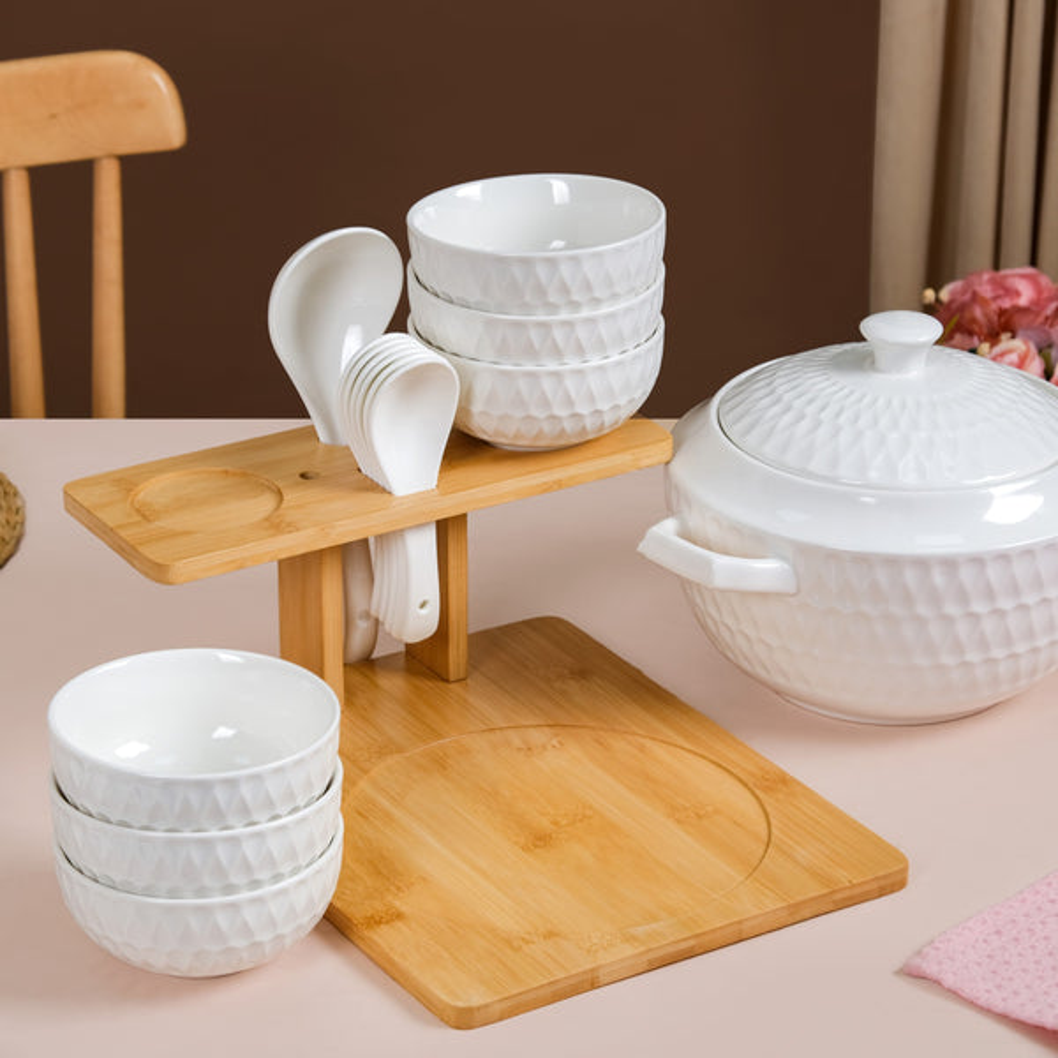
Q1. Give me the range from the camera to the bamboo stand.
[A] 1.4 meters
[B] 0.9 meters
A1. A

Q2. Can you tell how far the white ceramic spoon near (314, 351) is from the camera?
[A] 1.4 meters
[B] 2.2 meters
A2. A

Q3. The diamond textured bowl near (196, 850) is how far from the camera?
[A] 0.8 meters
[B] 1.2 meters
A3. B

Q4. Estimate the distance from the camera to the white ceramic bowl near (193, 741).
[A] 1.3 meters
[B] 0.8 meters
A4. A

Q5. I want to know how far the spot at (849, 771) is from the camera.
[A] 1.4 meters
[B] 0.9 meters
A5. A

